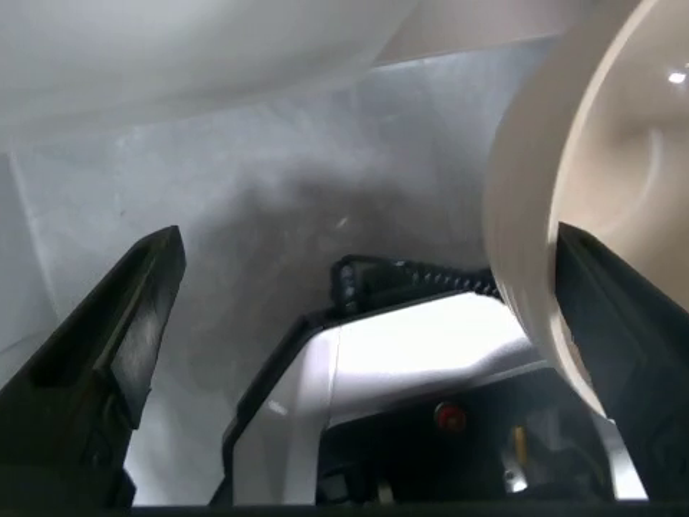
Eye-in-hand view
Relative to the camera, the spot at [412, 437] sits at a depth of 18.8 inches.
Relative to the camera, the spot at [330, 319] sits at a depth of 18.1 inches.
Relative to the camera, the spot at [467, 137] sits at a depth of 24.8 inches.
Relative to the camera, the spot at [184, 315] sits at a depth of 24.6 inches.
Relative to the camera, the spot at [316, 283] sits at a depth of 25.4 inches.
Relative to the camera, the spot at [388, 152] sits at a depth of 24.3 inches.
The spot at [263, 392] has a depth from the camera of 17.9 inches.
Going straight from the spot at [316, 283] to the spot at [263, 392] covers 8.6 inches.
